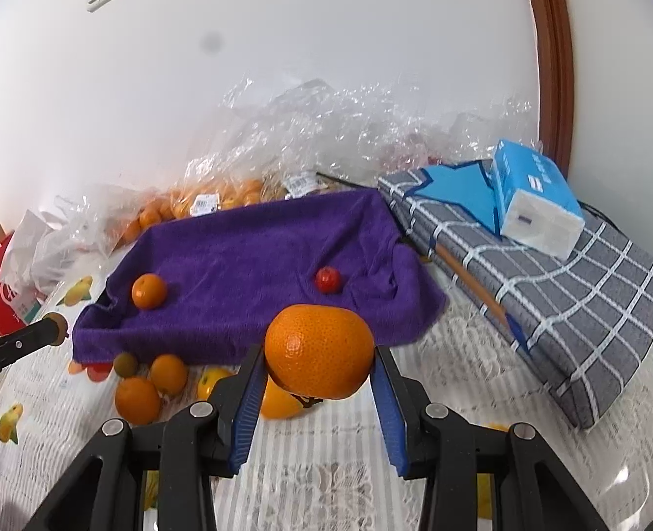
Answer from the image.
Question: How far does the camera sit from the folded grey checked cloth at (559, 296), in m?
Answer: 0.200 metres

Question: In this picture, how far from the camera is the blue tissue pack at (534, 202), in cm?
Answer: 22.8 centimetres

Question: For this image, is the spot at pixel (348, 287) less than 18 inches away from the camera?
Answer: yep

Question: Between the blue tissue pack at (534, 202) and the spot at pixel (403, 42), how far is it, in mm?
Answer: 357 millimetres

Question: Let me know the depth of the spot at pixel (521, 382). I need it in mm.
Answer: 174 millimetres

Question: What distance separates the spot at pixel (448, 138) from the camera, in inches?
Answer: 17.2 inches

